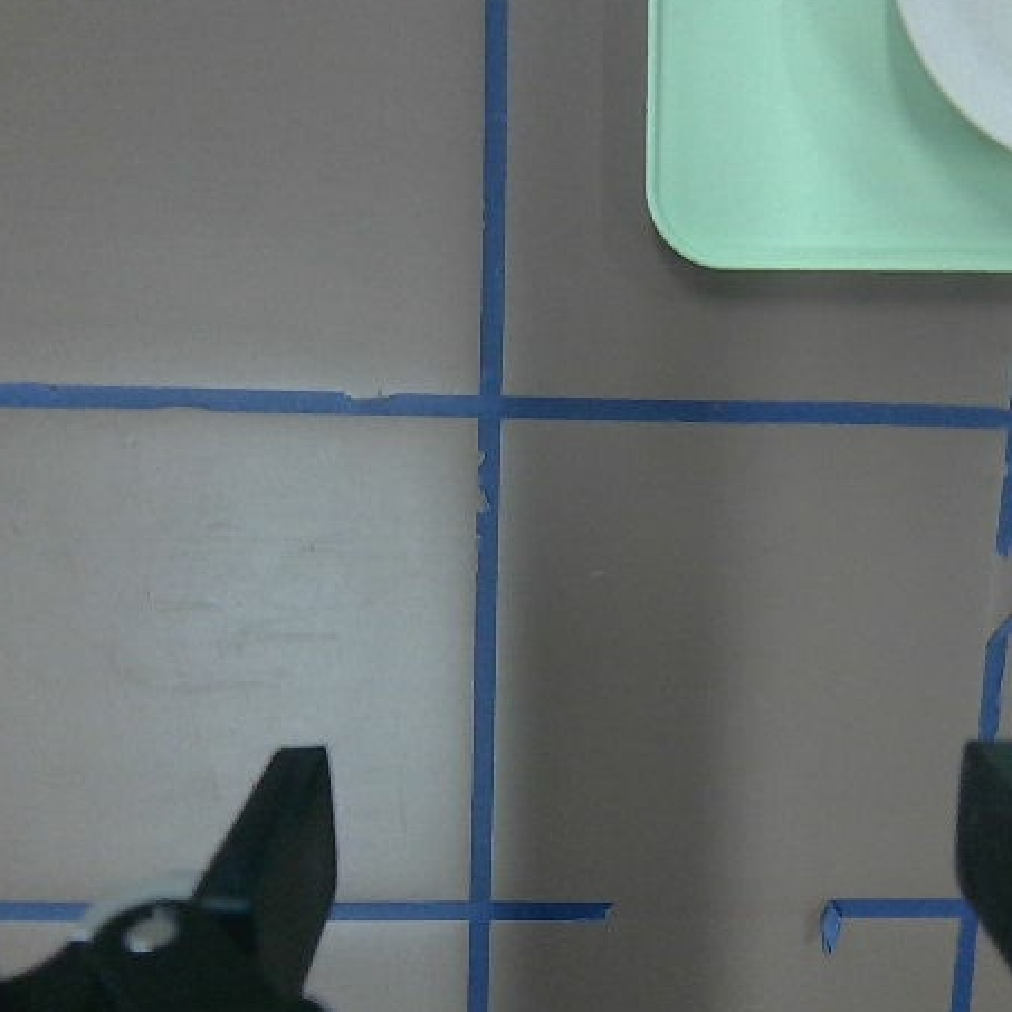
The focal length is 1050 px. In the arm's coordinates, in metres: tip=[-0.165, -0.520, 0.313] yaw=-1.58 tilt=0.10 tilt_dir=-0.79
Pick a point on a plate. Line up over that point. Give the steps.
Plate: at (993, 45)
Going straight down, the gripper lands at: (560, 512)
Error right in the picture ~ 0.182 m
Error up in the picture ~ 0.194 m
Picture right, in the arm's axes = (cos(yaw), sin(yaw)) = (cos(-1.58), sin(-1.58)) = (-0.009, -1.000)
Picture up, in the arm's axes = (-sin(yaw), cos(yaw)) = (1.000, -0.009)
Move = error right * picture right + error up * picture up = 0.182 * (-0.009, -1.000) + 0.194 * (1.000, -0.009) = (0.192, -0.184) m
New position = tip + move = (-0.165, -0.520) + (0.192, -0.184) = (0.027, -0.704) m
Length of the move = sqrt(0.192**2 + (-0.184)**2) = 0.266 m
Lined up to begin with (within 0.02 m)? 0.266 >= 0.02, so no
